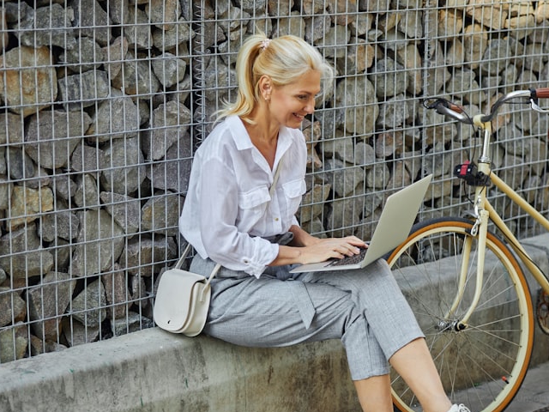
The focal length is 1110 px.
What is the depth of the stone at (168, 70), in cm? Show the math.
Endpoints: (166, 52), (166, 88)
Real size ≈ 13.5 cm
Apparent size = 88 − 52 = 36 px
Depth = focal length × real size ÷ apparent size = 1110 × 13.5 ÷ 36 = 416.2 cm
